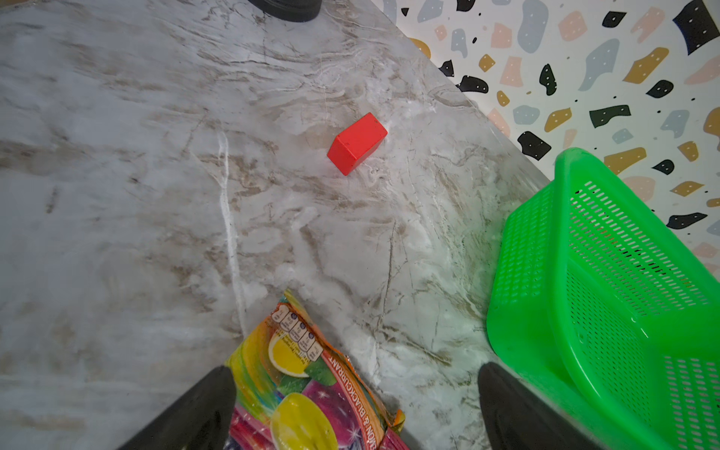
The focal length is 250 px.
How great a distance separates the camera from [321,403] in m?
0.16

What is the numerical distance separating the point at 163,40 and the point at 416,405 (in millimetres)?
363

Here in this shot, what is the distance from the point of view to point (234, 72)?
241 millimetres

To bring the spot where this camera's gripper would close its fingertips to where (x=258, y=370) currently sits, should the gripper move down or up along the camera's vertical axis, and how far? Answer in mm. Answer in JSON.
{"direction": "down", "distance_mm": 25}

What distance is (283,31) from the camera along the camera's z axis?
0.937ft

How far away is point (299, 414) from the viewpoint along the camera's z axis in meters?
0.15

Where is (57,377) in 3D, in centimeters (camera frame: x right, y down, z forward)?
(-15.6, 7.0, 13.2)

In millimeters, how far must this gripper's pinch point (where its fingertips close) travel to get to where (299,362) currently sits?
78

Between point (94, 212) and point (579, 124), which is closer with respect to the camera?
point (94, 212)

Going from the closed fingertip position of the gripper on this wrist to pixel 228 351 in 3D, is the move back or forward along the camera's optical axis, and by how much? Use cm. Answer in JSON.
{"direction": "forward", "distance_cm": 7.2}

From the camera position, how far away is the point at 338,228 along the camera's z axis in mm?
232

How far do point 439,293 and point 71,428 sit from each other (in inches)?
10.45

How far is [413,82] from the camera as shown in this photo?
0.36 m

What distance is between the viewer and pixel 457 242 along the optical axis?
290mm

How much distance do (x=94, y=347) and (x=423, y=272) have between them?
9.62 inches

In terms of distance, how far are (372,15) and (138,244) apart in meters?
0.41

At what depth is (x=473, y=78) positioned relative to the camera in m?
0.41

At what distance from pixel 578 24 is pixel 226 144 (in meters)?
0.45

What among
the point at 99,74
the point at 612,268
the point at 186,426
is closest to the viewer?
the point at 186,426

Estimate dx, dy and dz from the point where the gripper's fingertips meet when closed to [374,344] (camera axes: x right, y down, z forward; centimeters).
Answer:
(1.5, 3.6, 11.6)

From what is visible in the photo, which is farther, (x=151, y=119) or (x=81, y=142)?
(x=151, y=119)

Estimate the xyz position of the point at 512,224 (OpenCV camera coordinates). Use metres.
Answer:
(0.190, -0.011, 0.307)

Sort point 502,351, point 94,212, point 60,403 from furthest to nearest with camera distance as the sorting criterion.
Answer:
point 502,351
point 94,212
point 60,403

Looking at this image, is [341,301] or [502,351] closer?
[341,301]

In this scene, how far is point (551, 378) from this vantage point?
20.6cm

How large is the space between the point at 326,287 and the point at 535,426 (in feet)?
0.53

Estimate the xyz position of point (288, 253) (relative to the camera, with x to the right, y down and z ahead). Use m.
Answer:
(-0.055, 0.015, 0.206)
